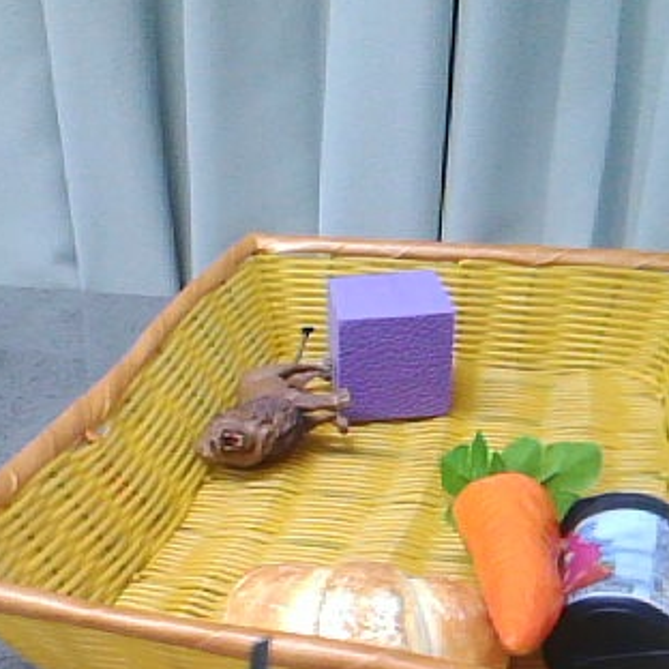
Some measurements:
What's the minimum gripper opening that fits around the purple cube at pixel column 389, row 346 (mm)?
64mm.

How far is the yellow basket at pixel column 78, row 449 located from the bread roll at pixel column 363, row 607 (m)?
0.174m.

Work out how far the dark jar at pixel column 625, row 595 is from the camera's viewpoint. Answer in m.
0.343m.

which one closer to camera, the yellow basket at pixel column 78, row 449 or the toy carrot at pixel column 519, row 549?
The toy carrot.

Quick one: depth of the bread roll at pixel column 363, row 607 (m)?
0.331m.

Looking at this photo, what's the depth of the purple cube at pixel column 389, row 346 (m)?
0.543m.

